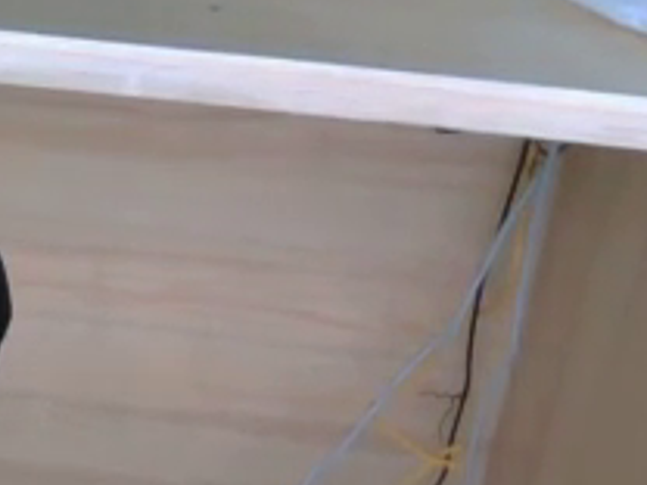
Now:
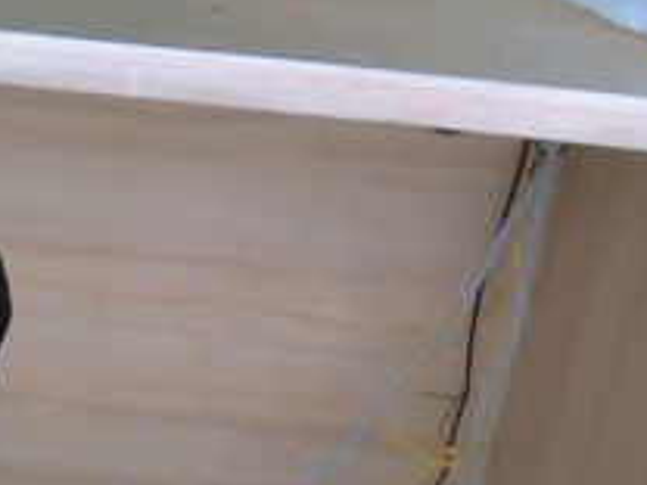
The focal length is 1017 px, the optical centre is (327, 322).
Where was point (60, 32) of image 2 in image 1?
[58, 32]
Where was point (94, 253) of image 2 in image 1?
[94, 252]
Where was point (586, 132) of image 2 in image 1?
[586, 131]
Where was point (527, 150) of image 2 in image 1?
[527, 150]
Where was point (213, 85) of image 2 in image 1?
[211, 85]
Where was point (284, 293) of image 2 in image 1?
[284, 292]
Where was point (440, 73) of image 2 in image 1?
[439, 72]
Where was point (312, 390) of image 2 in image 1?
[312, 389]
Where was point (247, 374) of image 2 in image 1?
[247, 373]
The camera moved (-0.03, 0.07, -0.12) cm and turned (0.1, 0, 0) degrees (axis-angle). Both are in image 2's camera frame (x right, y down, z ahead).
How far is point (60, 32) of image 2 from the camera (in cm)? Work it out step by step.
Same point in image 1: (58, 32)
Lens distortion: small
With the camera's turn undone = (58, 32) rotated by (-0.1, 0, 0) degrees = (58, 34)
Parallax in x = 58 - 60 = -2 px, too small to triangulate
Estimated depth ~ 31.6 cm
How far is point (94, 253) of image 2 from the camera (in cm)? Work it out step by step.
Same point in image 1: (94, 252)
Lens distortion: small
With the camera's turn undone = (94, 252) rotated by (-0.1, 0, 0) degrees = (94, 254)
Parallax in y = 254 - 253 = 1 px, too small to triangulate
Estimated depth ~ 91.5 cm
